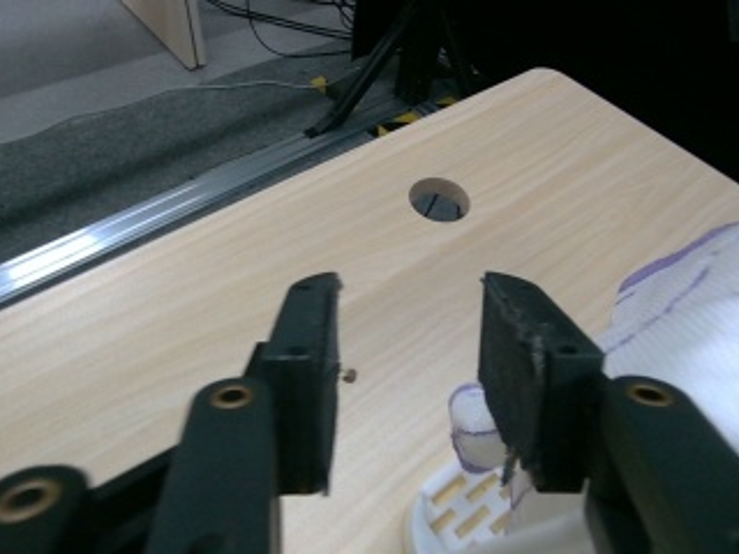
the surface at (516, 208) distance from lens: 0.403 meters
the surface at (264, 98) camera depth: 1.464 meters
closest to lens, the surface at (84, 218) or the surface at (236, 155): the surface at (84, 218)
measured depth of the surface at (162, 255): 0.338 meters
the surface at (88, 236) depth value: 1.090 meters
